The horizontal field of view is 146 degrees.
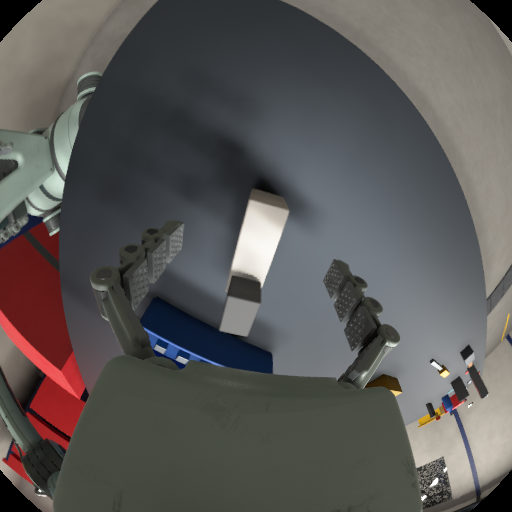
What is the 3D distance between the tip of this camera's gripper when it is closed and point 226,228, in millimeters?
86

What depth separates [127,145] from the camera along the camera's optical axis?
174 mm

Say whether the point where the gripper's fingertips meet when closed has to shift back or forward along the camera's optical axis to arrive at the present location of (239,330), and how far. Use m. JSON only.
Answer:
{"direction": "forward", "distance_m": 0.036}

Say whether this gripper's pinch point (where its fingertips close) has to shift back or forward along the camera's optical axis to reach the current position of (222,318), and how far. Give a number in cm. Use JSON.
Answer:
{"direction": "forward", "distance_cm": 2.9}

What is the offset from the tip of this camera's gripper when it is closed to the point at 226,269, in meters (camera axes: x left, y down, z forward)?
(0.039, 0.019, 0.100)

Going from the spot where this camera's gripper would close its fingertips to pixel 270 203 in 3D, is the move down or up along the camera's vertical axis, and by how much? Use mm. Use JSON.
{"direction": "up", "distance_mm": 41}

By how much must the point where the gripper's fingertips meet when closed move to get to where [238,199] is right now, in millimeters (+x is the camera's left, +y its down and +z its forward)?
(20, -58, 57)

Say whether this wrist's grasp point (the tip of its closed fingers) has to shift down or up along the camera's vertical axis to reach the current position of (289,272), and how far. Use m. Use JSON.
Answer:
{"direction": "down", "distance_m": 0.023}

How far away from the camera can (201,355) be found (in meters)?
0.246

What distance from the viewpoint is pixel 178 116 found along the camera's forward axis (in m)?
0.162

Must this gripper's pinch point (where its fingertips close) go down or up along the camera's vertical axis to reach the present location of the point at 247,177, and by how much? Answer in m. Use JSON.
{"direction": "up", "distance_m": 0.078}

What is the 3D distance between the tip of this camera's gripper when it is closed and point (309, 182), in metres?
0.102

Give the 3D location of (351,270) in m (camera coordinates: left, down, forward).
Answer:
(-0.126, 0.019, 0.245)

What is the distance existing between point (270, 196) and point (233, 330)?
0.441ft

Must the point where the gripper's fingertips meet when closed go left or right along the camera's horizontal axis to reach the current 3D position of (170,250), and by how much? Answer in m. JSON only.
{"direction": "left", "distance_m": 0.058}

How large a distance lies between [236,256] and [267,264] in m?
0.030

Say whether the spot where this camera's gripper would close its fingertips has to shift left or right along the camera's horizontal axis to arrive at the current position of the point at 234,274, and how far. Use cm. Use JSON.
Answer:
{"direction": "left", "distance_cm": 2.2}

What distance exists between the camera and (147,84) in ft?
0.458

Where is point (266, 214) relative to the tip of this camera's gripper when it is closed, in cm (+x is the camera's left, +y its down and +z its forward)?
(-0.7, -3.2, 1.3)

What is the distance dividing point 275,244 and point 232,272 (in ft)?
0.164
